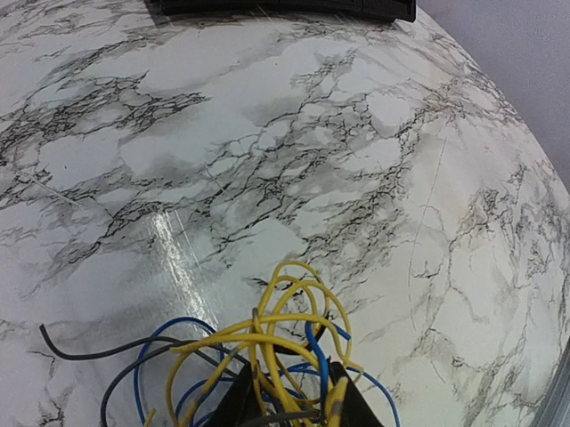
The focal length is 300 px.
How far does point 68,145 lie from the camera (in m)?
0.152

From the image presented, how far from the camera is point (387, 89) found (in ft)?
0.928

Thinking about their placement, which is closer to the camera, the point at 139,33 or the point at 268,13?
the point at 139,33

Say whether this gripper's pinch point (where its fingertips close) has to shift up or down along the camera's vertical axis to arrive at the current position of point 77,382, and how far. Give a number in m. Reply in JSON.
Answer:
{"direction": "down", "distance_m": 0.026}

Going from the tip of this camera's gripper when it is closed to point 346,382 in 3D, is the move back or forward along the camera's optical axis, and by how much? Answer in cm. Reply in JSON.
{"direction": "back", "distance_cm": 1.8}

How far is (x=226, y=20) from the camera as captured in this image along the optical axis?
0.252 m

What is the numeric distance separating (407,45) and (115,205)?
0.418 m

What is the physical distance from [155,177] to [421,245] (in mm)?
187

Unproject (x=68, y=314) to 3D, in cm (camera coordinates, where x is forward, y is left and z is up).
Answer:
(11.8, 11.2, -4.8)

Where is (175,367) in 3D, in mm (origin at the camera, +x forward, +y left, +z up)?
(121, 54, -69)

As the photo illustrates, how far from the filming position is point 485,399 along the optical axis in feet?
0.562

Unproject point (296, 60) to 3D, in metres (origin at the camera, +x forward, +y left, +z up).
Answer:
(0.252, -0.005, 0.147)

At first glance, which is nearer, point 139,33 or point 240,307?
point 240,307

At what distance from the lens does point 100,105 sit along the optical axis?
0.558ft

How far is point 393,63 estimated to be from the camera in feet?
1.037

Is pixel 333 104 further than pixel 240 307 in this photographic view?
Yes

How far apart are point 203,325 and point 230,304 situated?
0.018 meters

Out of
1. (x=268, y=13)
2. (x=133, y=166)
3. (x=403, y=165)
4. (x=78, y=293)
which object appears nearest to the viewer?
(x=78, y=293)

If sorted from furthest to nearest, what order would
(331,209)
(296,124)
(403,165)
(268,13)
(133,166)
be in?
1. (268,13)
2. (403,165)
3. (296,124)
4. (331,209)
5. (133,166)

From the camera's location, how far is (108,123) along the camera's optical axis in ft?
0.549

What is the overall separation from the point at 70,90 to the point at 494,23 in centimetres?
71.2

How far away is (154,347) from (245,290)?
56 mm

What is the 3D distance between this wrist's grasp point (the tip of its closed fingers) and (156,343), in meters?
0.076

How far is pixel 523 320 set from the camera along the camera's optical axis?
21.8 cm

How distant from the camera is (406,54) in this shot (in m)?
0.343

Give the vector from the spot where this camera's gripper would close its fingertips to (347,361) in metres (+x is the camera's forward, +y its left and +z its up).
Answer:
(0.059, -0.030, -0.025)
